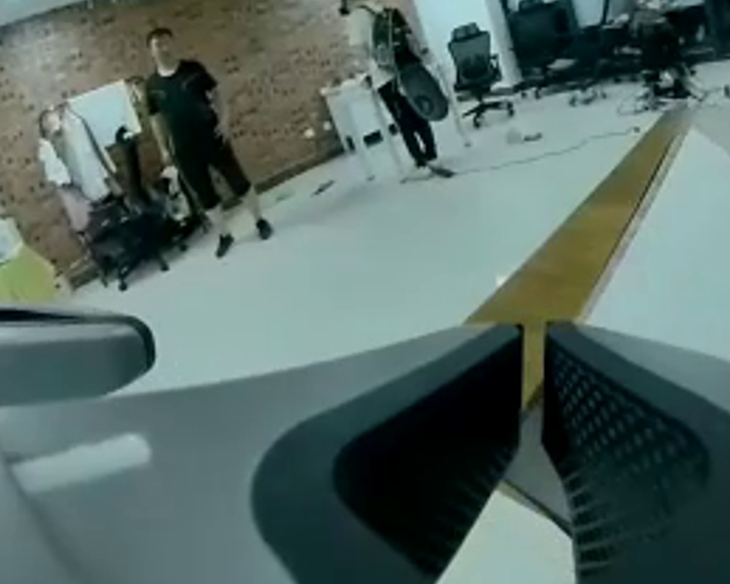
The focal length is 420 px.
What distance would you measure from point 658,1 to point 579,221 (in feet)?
11.77

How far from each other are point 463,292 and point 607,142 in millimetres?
1417

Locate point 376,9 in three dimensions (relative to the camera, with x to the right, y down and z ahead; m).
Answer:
(-0.043, -1.736, 2.379)

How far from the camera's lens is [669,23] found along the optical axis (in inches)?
87.85

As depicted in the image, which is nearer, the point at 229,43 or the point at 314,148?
the point at 229,43

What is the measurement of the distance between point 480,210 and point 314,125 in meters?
3.18

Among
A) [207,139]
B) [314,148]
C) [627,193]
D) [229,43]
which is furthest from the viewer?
[314,148]

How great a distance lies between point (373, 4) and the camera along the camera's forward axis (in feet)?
8.08

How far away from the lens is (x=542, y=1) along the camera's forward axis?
334.6 cm

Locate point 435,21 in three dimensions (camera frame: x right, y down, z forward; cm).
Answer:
(63.8, -307.5, 428.3)

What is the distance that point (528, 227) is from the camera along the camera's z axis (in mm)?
1864

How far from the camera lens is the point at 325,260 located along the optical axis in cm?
257.6

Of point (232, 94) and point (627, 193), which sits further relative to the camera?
point (232, 94)

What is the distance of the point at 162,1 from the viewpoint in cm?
378.9

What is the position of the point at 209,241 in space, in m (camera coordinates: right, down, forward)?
(-1.345, -0.379, 3.943)

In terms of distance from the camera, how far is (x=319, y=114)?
4776 millimetres

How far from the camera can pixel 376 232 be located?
2594 mm

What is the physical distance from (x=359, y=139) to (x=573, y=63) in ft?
7.47

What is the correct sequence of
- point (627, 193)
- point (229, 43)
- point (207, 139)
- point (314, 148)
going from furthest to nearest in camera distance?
point (314, 148) > point (229, 43) > point (207, 139) > point (627, 193)

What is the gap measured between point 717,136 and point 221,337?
230.4cm

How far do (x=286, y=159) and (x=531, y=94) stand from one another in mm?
2798

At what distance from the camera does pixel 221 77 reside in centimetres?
426.5
